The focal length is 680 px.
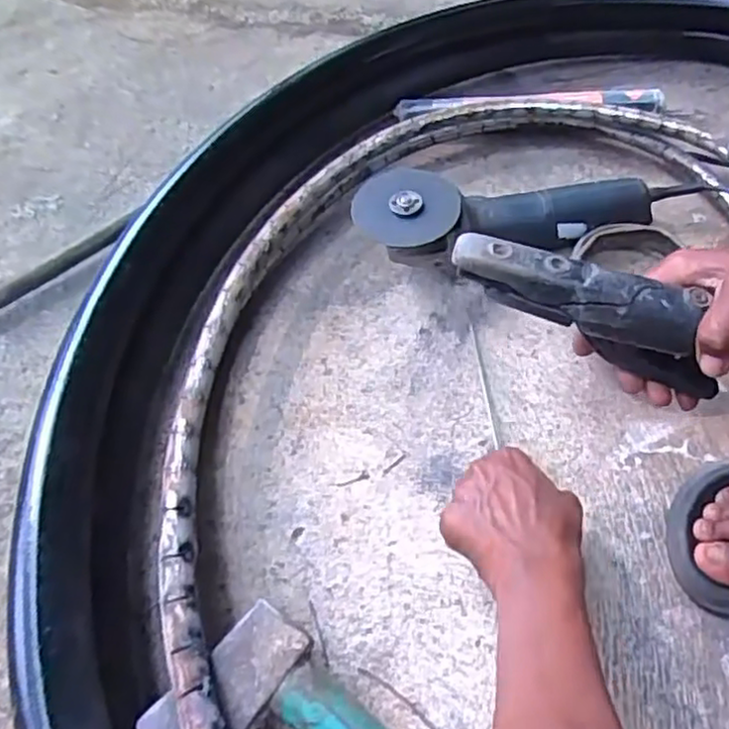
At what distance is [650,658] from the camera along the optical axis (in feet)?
1.561

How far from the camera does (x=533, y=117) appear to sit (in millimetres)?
707

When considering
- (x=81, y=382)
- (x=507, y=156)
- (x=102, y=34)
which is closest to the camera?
(x=81, y=382)

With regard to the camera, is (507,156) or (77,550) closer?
(77,550)

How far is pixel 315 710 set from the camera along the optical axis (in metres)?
0.461

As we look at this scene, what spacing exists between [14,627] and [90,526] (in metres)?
0.075

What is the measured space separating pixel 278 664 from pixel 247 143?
0.479 metres

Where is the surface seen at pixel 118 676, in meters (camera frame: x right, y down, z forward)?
(-0.142, 0.188, 0.496)

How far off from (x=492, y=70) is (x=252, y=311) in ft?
1.376

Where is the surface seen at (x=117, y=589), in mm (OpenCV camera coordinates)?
(-160, 150, 547)

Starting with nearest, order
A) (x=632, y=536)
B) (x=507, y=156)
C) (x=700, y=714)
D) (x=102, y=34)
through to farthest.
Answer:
(x=700, y=714) < (x=632, y=536) < (x=507, y=156) < (x=102, y=34)

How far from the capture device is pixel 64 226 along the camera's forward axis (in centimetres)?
79.0

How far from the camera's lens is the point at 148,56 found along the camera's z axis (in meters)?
0.933

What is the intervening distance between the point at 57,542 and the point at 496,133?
56.5 cm

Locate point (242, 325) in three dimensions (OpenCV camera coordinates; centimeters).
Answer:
(-10.5, -4.2, 68.2)

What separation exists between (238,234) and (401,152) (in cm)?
19.2

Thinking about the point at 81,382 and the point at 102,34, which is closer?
the point at 81,382

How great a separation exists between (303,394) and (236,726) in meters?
0.255

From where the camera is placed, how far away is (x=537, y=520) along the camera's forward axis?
425 millimetres

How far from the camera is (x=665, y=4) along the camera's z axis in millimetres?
735

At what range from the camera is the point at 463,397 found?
1.974ft

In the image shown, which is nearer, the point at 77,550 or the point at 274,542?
the point at 77,550

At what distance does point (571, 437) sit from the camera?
0.565 m
